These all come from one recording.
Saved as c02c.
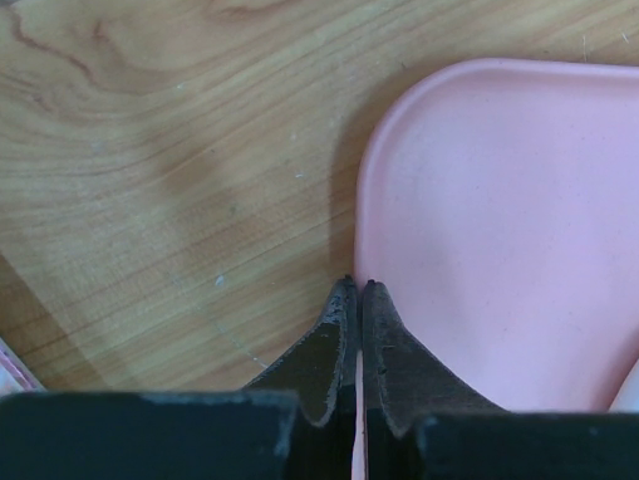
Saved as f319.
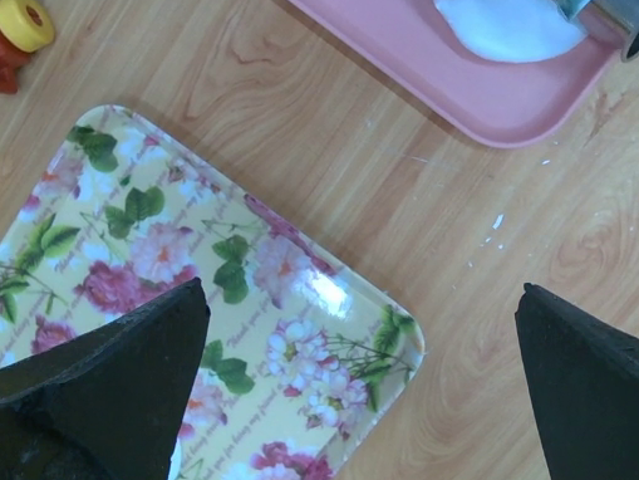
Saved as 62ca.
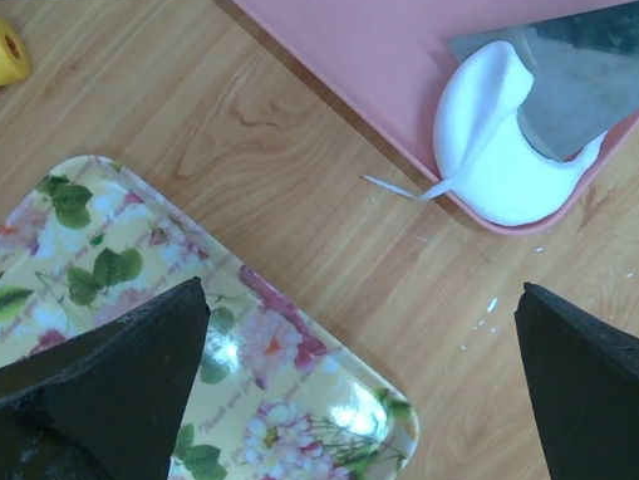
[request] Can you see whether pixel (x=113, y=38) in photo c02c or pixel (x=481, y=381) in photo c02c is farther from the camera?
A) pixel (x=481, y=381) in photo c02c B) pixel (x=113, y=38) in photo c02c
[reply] A)
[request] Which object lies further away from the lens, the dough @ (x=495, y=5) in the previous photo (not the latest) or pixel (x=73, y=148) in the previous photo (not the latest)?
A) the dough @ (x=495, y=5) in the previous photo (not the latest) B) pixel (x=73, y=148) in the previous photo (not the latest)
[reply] B)
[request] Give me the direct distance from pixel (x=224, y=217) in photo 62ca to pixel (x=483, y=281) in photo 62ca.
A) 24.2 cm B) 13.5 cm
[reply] B)
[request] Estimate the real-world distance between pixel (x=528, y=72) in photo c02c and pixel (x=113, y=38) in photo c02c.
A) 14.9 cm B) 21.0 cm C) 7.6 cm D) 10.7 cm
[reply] D)
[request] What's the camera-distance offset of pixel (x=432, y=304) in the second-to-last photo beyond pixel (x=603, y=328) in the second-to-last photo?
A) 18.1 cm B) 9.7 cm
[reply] A)
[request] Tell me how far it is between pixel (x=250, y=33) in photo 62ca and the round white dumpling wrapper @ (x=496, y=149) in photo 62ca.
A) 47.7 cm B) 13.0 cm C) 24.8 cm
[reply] B)
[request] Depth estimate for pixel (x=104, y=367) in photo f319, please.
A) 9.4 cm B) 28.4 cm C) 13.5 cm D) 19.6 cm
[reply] A)
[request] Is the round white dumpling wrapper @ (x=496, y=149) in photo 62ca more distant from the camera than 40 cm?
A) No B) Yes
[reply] A)
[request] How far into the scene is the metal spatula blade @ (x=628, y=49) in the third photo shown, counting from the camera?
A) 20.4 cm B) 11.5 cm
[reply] A)
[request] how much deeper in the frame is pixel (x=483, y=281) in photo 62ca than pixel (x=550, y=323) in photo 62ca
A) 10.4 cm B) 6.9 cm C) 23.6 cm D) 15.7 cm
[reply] D)
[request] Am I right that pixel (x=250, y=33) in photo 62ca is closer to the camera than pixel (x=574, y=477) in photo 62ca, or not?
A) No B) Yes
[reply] A)
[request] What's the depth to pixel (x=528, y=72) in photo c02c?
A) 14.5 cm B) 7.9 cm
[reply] A)
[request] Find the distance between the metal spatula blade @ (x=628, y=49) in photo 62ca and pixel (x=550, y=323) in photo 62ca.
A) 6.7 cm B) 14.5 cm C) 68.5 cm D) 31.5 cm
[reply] B)
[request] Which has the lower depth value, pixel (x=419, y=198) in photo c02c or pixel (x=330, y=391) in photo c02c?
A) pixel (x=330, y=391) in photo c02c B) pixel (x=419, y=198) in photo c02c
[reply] A)
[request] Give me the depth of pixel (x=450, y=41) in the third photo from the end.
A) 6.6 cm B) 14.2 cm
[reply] B)
